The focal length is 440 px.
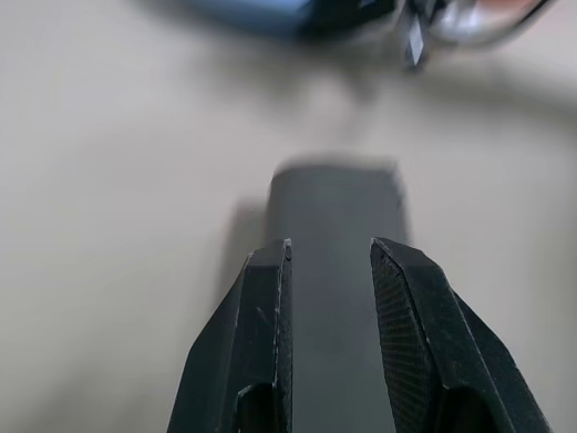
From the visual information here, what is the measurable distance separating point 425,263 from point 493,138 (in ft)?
0.76

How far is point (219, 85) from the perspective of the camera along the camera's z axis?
274 mm

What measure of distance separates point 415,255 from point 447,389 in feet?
0.10

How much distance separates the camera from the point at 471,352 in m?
0.06

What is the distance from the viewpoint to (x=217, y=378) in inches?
2.41

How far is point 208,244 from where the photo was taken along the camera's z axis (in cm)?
19.8

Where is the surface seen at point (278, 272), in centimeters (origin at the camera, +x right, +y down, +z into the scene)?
(-0.2, 1.0, 7.7)

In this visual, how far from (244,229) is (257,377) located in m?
0.15

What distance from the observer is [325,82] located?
28.7 centimetres

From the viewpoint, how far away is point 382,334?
8.5 centimetres

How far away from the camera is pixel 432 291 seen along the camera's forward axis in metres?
0.07

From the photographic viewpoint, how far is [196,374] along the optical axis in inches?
2.46

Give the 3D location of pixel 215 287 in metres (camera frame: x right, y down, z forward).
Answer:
(-0.031, 0.030, 0.184)

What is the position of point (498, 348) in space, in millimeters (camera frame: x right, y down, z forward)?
(31, 20, 65)

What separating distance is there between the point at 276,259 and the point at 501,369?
4.1cm

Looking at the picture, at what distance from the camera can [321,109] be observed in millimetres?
271
